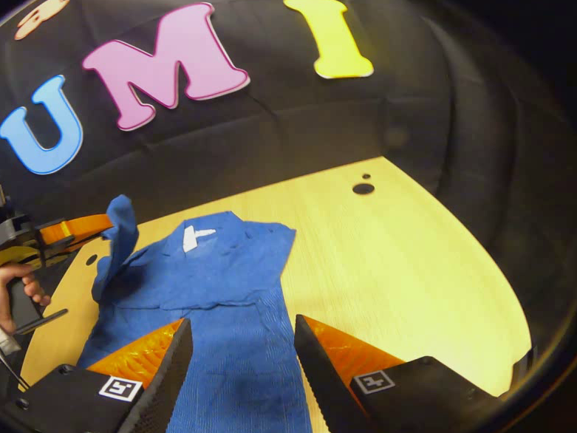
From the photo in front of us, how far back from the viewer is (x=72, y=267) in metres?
0.55

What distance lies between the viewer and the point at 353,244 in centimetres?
42.2

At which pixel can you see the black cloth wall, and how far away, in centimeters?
(280, 126), 55.2 centimeters

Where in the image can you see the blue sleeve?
(123, 233)

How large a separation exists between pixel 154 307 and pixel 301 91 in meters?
0.62

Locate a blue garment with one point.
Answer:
(236, 370)

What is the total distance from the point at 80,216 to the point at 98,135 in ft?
1.20

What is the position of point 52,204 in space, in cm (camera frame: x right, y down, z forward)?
(-78.8, -6.5, 49.8)

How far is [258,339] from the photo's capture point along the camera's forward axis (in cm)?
28.3

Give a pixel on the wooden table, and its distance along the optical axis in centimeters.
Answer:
(413, 281), 32.4 centimeters

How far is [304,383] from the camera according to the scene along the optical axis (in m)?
0.22

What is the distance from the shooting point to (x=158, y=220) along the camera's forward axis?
66.4 cm

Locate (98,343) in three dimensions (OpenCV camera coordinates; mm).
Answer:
(-338, 273, 269)

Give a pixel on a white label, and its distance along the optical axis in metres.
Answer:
[195,236], 0.531 metres

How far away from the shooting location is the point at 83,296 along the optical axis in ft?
1.38

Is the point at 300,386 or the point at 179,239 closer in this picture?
the point at 300,386

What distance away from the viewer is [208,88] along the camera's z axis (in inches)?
17.25

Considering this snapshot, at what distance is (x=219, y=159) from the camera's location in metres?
0.58

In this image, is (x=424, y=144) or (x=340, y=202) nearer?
(x=340, y=202)

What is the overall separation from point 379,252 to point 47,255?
48.7cm

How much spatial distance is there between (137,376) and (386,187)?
0.61m

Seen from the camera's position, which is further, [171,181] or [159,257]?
[171,181]
